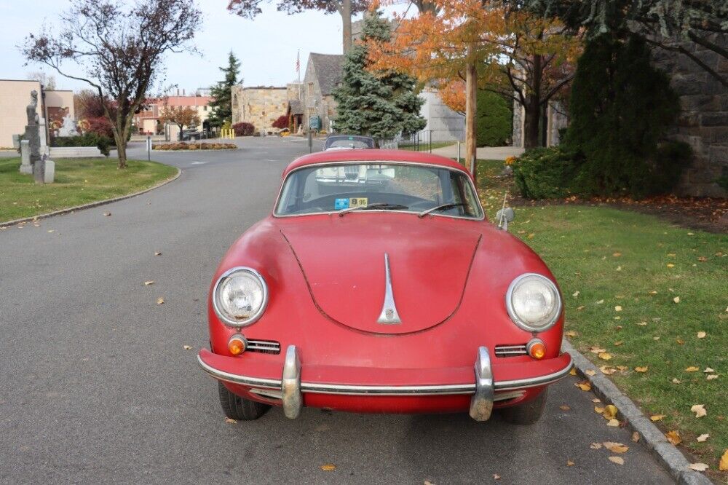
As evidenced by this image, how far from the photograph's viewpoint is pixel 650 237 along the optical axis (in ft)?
32.8

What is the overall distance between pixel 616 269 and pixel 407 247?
4.93m

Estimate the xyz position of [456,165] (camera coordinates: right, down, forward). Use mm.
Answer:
(699, -583, 5387)

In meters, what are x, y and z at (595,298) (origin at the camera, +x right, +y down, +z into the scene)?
(2.34, 0.56, 7.18)

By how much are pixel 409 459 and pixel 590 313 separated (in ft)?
11.4

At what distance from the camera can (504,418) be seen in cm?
429

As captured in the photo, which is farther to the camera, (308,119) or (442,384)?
(308,119)

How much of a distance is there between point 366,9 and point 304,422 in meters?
36.1

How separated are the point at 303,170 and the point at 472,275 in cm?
182

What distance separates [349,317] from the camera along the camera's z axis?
369 centimetres

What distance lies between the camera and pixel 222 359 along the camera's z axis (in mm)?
3703

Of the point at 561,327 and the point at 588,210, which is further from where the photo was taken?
the point at 588,210

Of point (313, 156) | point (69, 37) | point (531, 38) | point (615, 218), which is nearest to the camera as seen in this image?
point (313, 156)

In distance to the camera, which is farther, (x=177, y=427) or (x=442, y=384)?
(x=177, y=427)

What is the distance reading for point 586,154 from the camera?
14.3 meters

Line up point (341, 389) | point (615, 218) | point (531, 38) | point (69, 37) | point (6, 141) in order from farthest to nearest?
1. point (6, 141)
2. point (69, 37)
3. point (531, 38)
4. point (615, 218)
5. point (341, 389)

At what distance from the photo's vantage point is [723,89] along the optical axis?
13.5m

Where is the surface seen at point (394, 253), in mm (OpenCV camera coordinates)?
(174, 61, 4090)

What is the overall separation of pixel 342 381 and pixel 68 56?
28.7m

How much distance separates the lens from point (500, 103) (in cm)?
3678

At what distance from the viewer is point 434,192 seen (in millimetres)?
5215

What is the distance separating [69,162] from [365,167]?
93.2 ft

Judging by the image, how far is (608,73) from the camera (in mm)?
14039
